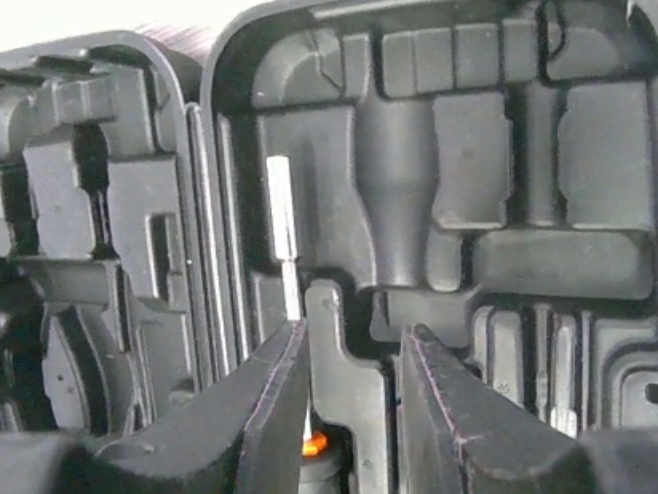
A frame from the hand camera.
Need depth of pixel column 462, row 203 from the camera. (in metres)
About 0.184 meters
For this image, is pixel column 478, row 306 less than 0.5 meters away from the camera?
Yes
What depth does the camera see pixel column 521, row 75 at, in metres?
About 0.173 meters
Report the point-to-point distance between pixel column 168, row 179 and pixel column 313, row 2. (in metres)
About 0.083 meters
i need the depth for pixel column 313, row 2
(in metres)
About 0.187 meters
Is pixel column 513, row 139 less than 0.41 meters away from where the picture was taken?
Yes
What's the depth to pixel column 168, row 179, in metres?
About 0.229 meters
